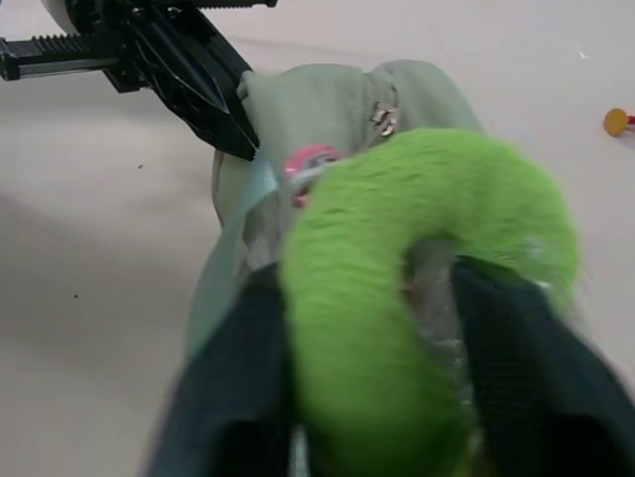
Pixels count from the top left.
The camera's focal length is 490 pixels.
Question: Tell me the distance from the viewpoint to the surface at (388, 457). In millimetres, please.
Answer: ~73 millimetres

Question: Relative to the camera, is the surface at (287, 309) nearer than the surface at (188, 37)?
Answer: yep

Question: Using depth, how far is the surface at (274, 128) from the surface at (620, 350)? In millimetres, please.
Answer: ~257 millimetres

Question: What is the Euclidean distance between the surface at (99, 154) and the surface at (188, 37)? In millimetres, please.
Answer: ~170 millimetres

